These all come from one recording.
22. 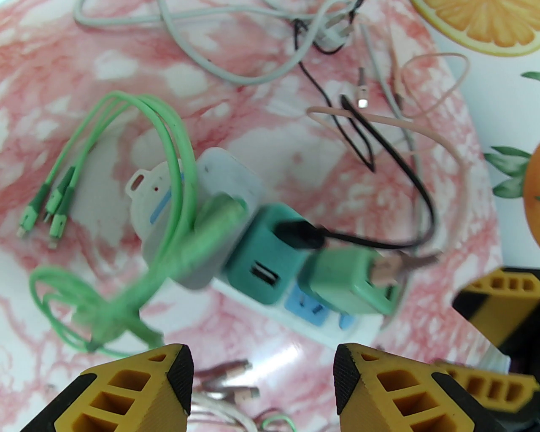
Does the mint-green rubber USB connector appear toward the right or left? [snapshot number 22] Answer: left
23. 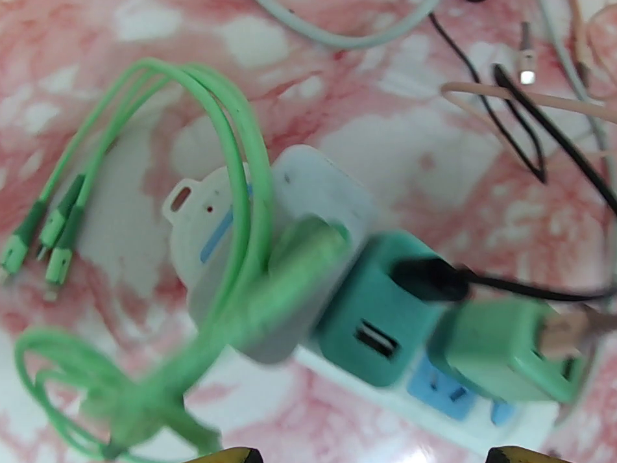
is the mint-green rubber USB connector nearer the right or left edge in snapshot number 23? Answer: left
